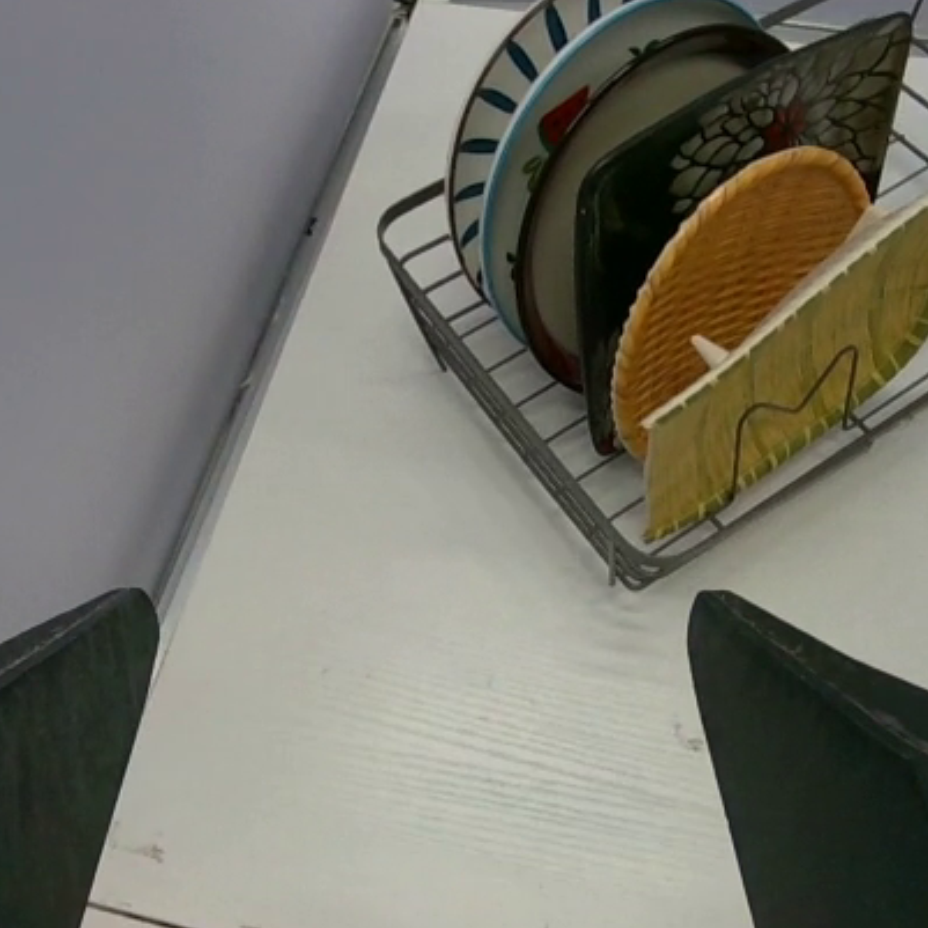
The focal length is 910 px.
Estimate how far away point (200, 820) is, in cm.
45.7
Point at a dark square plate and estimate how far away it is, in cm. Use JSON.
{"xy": [744, 126], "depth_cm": 41.1}
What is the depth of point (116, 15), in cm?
42.8
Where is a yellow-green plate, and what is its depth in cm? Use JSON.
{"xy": [836, 369], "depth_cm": 44.7}
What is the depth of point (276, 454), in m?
0.552
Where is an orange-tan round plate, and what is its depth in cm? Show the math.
Pixel: (744, 276)
Edge pixels: (611, 393), (839, 153)
Apparent size = sqrt((839 - 611)^2 + (393 - 153)^2) = 331 px
Physical size: about 15.5 cm
Distance = focal length * physical size / apparent size = 910 * 15.5 / 331 = 42.6 cm
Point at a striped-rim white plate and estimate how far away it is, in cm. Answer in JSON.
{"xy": [507, 72], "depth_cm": 44.7}
